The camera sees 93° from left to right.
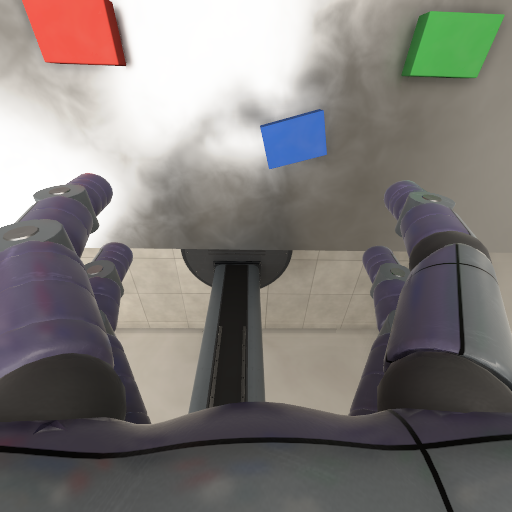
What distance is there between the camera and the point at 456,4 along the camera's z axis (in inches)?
11.53

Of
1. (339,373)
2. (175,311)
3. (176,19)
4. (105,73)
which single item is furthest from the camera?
(175,311)

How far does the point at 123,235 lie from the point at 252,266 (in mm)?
856

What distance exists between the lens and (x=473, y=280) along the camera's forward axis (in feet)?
0.200

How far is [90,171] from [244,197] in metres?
0.256

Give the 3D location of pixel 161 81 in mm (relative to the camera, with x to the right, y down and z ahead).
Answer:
(-129, -238, 330)

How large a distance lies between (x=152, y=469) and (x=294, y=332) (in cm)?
210.8

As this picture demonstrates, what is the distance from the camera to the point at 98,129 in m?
0.362

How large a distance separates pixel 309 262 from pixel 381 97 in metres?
1.341

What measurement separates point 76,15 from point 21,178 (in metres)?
0.267

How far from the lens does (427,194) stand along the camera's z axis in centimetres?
11.6

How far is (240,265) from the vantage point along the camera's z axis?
1288 millimetres

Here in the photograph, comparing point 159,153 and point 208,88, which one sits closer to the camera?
point 208,88

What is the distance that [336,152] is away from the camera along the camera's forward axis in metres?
0.388

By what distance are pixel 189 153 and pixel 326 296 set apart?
1656mm

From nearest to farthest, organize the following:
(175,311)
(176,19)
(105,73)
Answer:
(176,19) < (105,73) < (175,311)

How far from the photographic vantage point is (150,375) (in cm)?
168.6

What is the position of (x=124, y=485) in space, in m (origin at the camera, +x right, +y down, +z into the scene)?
(-0.014, 0.024, 0.025)

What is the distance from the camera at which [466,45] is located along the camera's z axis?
0.297 meters

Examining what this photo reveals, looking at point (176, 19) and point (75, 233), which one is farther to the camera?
point (176, 19)

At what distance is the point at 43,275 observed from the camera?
59mm

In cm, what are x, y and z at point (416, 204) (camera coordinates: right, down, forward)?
(7.4, -2.4, 11.1)

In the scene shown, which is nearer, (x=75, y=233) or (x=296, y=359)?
(x=75, y=233)
